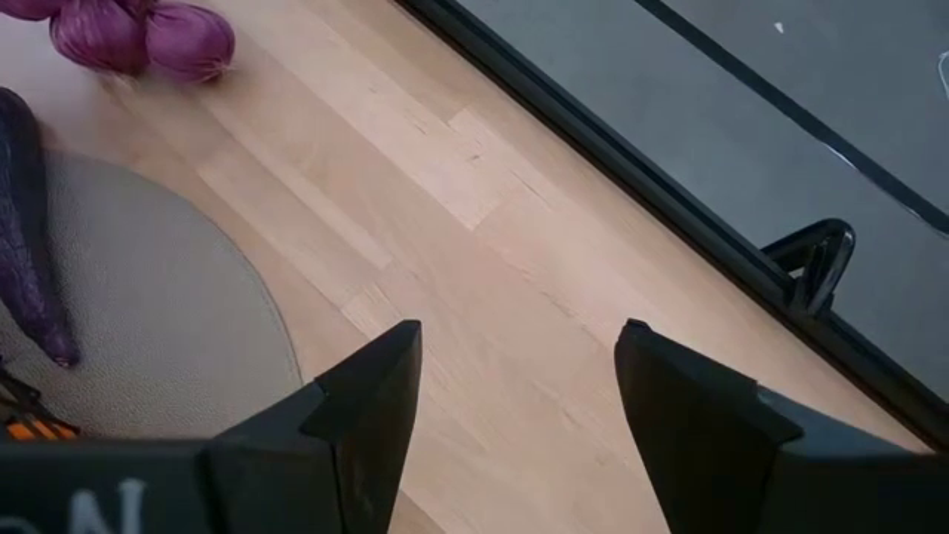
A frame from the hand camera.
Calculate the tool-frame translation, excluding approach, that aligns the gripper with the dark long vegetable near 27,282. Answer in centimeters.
Left by 23.5 cm, down by 3.5 cm
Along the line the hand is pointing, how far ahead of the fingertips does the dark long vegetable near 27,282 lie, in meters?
Roughly 0.122 m
